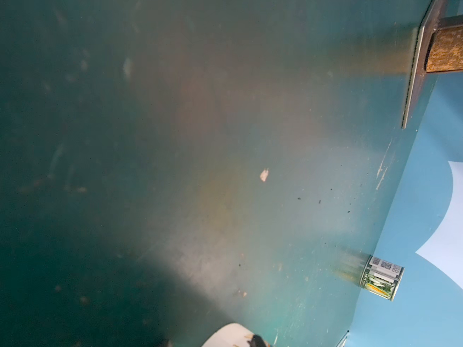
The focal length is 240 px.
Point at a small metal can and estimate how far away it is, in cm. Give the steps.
Position in the image: (381, 276)
Edge pixels: (375, 293), (387, 261)
Apparent size = √((387 − 375)² + (293 − 261)²) = 34 px
Physical size ≈ 6.5 cm
Distance from the camera = focal length × physical size ÷ apparent size = 240 × 6.5 ÷ 34 = 45.9 cm
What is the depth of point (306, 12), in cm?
9.3
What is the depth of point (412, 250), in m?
0.493
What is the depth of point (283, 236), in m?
0.141
